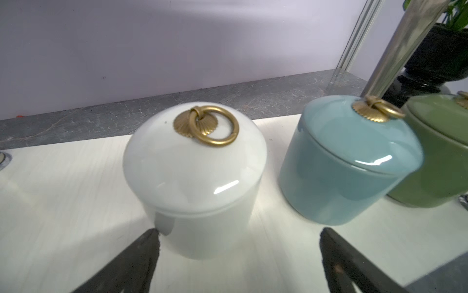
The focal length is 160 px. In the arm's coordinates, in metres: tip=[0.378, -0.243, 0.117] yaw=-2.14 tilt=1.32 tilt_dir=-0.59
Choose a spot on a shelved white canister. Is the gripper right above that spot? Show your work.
Shelved white canister: pixel (195, 177)
Going straight down, the gripper lands at: (236, 237)
Gap right in the picture ≈ -0.020 m
Gap up in the picture ≈ 0.004 m
Picture right, in the arm's axes = (cos(yaw), sin(yaw)) = (cos(-2.14), sin(-2.14)) = (-0.539, -0.842)
Picture up, in the arm's axes = (-sin(yaw), cos(yaw)) = (0.842, -0.539)
Move = gap right × picture right + gap up × picture up = -0.020 × (-0.539, -0.842) + 0.004 × (0.842, -0.539) = (0.014, 0.015) m
Goal = tip + move = (0.378, -0.243) + (0.014, 0.015) = (0.392, -0.228) m
Distance to move = √(0.014² + 0.015²) = 0.021 m
Lined up (within 0.02 m)? 0.021 ≥ 0.02, so no
